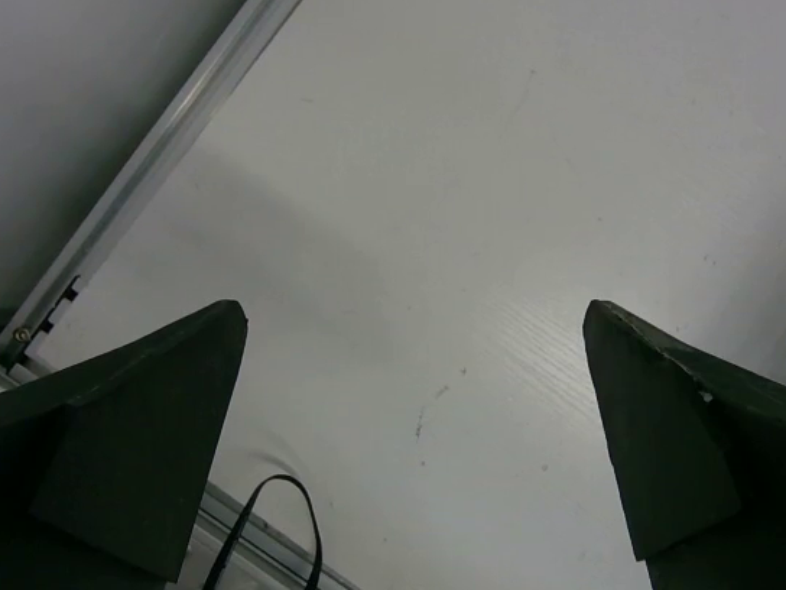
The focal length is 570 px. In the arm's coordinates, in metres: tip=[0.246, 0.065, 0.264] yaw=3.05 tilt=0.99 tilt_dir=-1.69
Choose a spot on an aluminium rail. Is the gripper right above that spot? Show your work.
Aluminium rail: at (184, 127)
Where the gripper would land: (409, 312)
Gap right in the picture ≈ -0.171 m
Gap up in the picture ≈ 0.140 m
Picture right, in the arm's axes = (cos(yaw), sin(yaw)) = (cos(3.05), sin(3.05)) = (-0.996, 0.091)
Picture up, in the arm's axes = (-sin(yaw), cos(yaw)) = (-0.091, -0.996)
Move = gap right × picture right + gap up × picture up = -0.171 × (-0.996, 0.091) + 0.140 × (-0.091, -0.996) = (0.158, -0.155) m
Goal = tip + move = (0.246, 0.065) + (0.158, -0.155) = (0.404, -0.090) m
Length of the move = √(0.158² + (-0.155)²) = 0.221 m
Lined up (within 0.02 m)? 0.221 ≥ 0.02, so no
